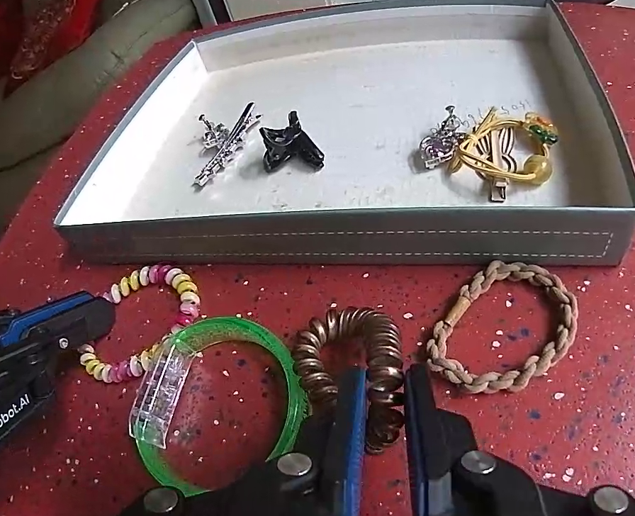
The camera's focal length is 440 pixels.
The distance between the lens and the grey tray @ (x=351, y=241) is 17.2 cm.
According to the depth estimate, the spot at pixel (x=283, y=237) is 18.0 cm from the camera.
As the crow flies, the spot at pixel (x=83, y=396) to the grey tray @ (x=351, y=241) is 15.3 cm.
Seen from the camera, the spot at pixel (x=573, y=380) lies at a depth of 13.1 cm.
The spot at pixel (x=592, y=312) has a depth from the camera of 14.3 cm.
